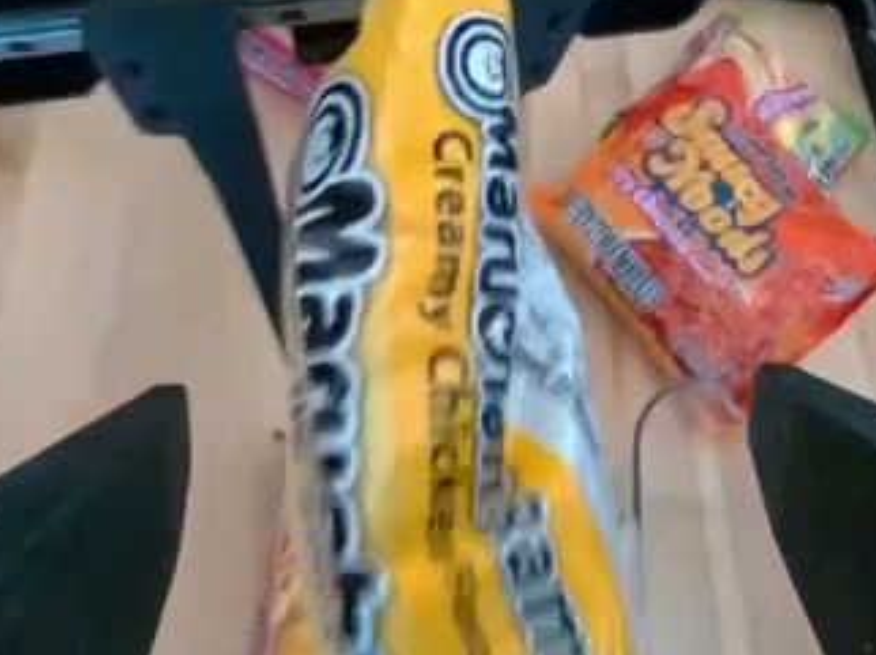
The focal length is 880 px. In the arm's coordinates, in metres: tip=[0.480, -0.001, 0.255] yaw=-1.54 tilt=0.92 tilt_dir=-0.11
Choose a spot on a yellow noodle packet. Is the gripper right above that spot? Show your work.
Yellow noodle packet: pixel (442, 308)
Going straight down, the gripper lands at: (455, 427)
Offset right in the image ≈ -0.005 m
Offset up in the image ≈ 0.008 m
Image right, in the arm's axes = (cos(yaw), sin(yaw)) = (cos(-1.54), sin(-1.54)) = (0.031, -1.000)
Image up, in the arm's axes = (-sin(yaw), cos(yaw)) = (1.000, 0.031)
Move = offset right × image right + offset up × image up = -0.005 × (0.031, -1.000) + 0.008 × (1.000, 0.031) = (0.008, 0.005) m
Goal = tip + move = (0.480, -0.001) + (0.008, 0.005) = (0.488, 0.004) m
Distance to move = √(0.008² + 0.005²) = 0.009 m
Lined up (within 0.02 m)? 0.009 < 0.02, so yes
